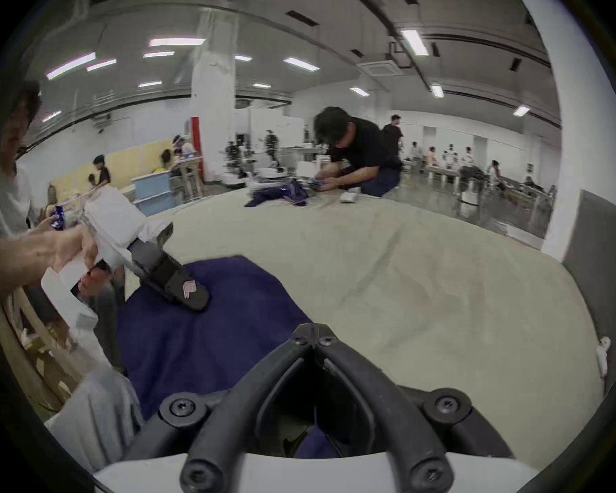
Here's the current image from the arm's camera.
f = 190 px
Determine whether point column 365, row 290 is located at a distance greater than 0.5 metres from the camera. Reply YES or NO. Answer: NO.
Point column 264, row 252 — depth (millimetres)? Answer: ~504 millimetres.
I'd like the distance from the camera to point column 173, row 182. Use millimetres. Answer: ~2533 millimetres.
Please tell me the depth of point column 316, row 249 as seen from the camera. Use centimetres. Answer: ~50.9 centimetres.
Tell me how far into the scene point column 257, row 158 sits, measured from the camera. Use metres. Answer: ~4.022 metres.
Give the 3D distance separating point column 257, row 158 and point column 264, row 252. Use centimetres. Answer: ~419.7 centimetres.
